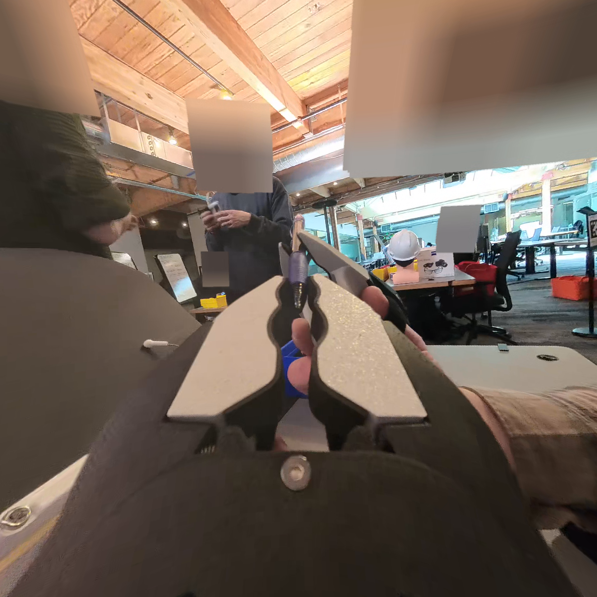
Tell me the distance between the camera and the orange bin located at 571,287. 338.0 centimetres
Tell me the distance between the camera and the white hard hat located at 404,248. 172.1 centimetres
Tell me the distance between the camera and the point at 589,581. 20.7 centimetres
